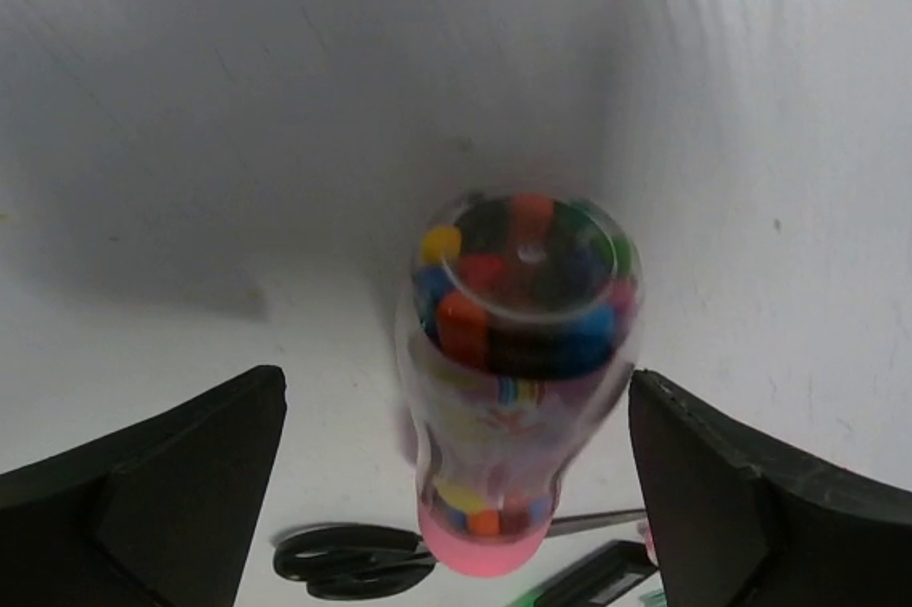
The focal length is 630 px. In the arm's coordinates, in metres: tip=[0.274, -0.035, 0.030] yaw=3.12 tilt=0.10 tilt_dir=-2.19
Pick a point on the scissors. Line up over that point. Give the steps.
Scissors: pixel (353, 561)
Where the gripper would land: (452, 381)
Gap right in the picture ≈ -0.047 m
Gap up in the picture ≈ -0.149 m
Picture right, in the arm's axes = (cos(yaw), sin(yaw)) = (cos(3.12), sin(3.12)) = (-1.000, 0.022)
Picture up, in the arm's axes = (-sin(yaw), cos(yaw)) = (-0.022, -1.000)
Move = gap right * picture right + gap up * picture up = -0.047 * (-1.000, 0.022) + (-0.149) * (-0.022, -1.000) = (0.050, 0.148) m
New position = tip + move = (0.274, -0.035) + (0.050, 0.148) = (0.324, 0.113) m
Distance to move = sqrt(0.050^2 + 0.148^2) = 0.156 m
Lined up before moving (within 0.02 m)? 0.156 >= 0.02, so no
